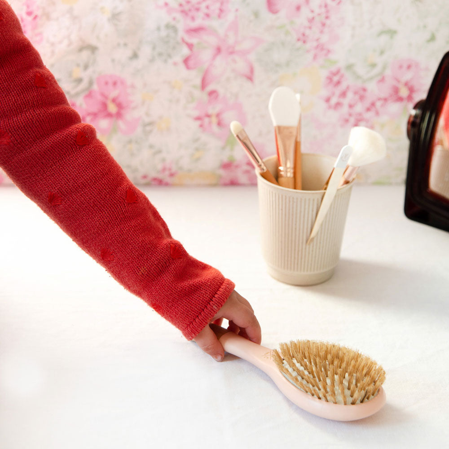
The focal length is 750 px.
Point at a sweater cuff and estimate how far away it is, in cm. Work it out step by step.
Location: (209, 310)
Edges: (186, 338), (232, 282)
Size in pixels = sqrt((232 - 186)^2 + (338 - 282)^2) = 72 px
True size ≈ 5.4 cm
Depth = focal length * true size / size in pixels = 750 * 5.4 / 72 = 56.3 cm
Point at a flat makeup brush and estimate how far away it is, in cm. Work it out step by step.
Location: (285, 131)
Edges: (283, 85), (288, 187)
Size in pixels = sqrt((288 - 283)^2 + (187 - 85)^2) = 102 px
True size ≈ 8.9 cm
Depth = focal length * true size / size in pixels = 750 * 8.9 / 102 = 65.4 cm
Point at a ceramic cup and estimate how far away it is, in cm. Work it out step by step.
Location: (299, 223)
Edges: (299, 284), (304, 153)
Size in pixels = sqrt((304 - 299)^2 + (284 - 153)^2) = 131 px
True size ≈ 11.7 cm
Depth = focal length * true size / size in pixels = 750 * 11.7 / 131 = 67.0 cm
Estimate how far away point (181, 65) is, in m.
0.84
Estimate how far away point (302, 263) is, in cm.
67.0
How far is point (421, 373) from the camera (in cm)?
57.2
